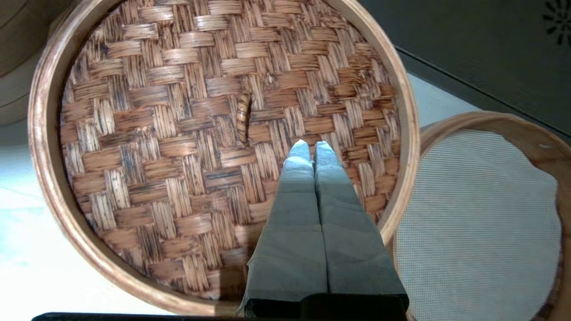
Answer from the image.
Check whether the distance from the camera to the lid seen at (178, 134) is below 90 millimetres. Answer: No.
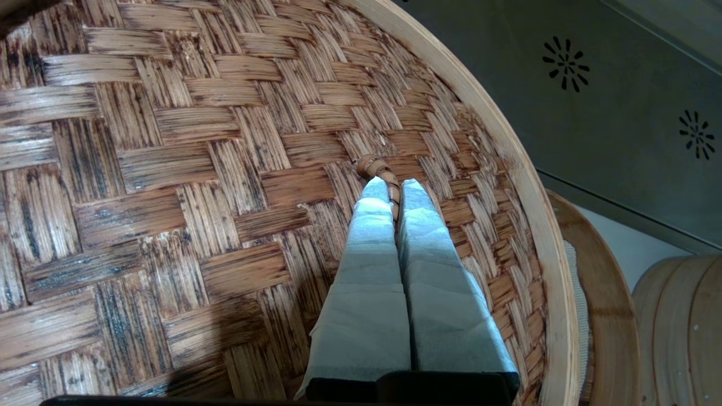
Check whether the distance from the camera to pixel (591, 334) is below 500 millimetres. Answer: Yes.
